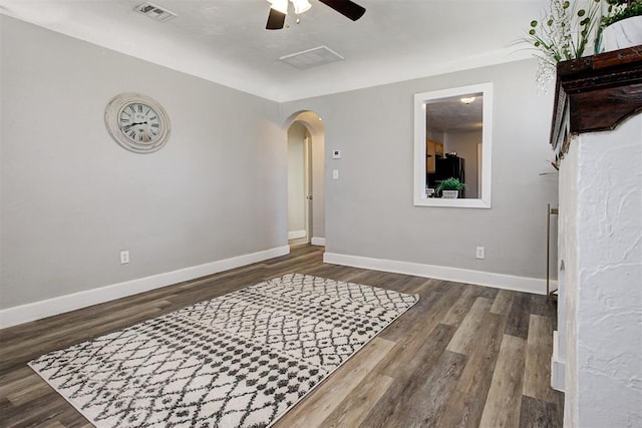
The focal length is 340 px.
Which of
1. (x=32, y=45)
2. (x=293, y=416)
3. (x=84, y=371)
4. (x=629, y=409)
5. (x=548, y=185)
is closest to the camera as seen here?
(x=629, y=409)

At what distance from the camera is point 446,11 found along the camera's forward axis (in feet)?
9.11

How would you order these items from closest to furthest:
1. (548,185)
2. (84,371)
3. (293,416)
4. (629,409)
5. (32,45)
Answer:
1. (629,409)
2. (293,416)
3. (84,371)
4. (32,45)
5. (548,185)

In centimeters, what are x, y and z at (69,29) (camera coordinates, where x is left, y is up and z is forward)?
(209, 153, 281)

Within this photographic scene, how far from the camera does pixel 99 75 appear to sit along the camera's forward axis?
3.01 m

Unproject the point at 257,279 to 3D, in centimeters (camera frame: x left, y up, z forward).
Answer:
(71, -73, 379)

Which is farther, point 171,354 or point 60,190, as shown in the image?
point 60,190

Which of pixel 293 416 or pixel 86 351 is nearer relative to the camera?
pixel 293 416

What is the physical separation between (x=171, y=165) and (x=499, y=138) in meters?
3.40

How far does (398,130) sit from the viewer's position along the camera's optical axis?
3.96 meters

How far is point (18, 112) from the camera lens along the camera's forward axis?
2559mm

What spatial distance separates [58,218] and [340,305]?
246 cm

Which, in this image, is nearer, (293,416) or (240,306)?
(293,416)

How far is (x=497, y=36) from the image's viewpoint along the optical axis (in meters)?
3.15

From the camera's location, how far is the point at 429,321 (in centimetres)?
255

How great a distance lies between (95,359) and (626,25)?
2.67m

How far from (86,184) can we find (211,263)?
158 centimetres

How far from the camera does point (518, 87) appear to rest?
3.25m

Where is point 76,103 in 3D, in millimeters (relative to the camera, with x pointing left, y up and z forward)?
(2076, 938, 2869)

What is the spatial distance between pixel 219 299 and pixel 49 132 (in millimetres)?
1942

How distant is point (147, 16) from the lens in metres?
2.84

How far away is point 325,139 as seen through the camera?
4.53 metres

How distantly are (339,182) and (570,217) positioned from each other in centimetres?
376
